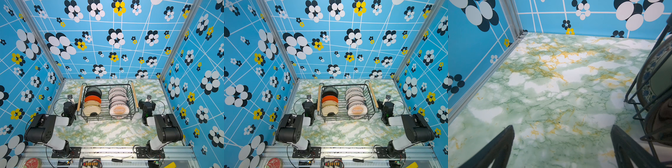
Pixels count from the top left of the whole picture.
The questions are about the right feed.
range to the dish rack at (655, 48) from gripper tips (cm):
16.4
the blue-patterned plate at (644, 89) fingertip range (cm):
15.0
